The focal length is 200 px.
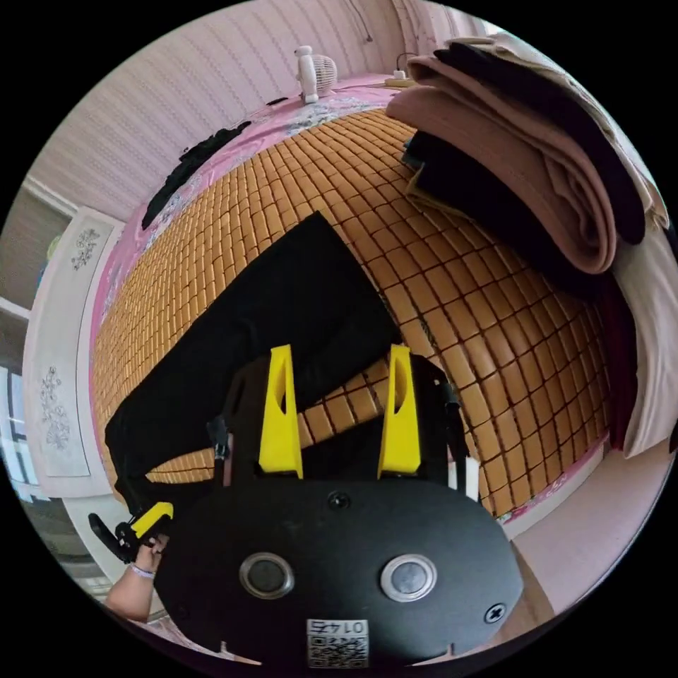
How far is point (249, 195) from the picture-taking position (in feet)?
1.066

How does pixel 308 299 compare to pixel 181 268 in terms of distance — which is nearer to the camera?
pixel 308 299

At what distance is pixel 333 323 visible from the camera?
0.707 feet

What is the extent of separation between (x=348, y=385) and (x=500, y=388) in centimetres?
16.0

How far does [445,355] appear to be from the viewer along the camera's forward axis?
0.597 ft

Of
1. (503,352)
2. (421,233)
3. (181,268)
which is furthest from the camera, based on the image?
(181,268)

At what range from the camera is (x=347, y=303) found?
216 mm

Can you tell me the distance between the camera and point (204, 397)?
0.251 meters

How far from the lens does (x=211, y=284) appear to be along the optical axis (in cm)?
29.9

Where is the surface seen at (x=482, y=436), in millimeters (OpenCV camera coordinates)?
(144, 90, 158)

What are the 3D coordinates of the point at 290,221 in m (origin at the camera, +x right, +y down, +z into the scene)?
(-0.078, -0.197, 0.272)

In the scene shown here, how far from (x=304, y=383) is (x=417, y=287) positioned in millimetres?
162

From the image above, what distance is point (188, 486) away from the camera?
24.0cm

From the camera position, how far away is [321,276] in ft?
0.758

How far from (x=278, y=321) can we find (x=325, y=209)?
0.187 m

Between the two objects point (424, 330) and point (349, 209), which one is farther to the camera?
point (349, 209)

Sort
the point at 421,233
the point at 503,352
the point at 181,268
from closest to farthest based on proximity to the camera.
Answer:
1. the point at 503,352
2. the point at 421,233
3. the point at 181,268

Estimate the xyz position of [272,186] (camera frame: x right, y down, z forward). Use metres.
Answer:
(-0.137, -0.326, 0.313)

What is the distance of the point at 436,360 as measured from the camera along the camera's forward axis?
0.616ft

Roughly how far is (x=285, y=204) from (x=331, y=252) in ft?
0.530

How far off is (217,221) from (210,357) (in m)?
0.312

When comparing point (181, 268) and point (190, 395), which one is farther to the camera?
point (181, 268)

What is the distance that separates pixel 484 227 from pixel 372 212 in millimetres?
152
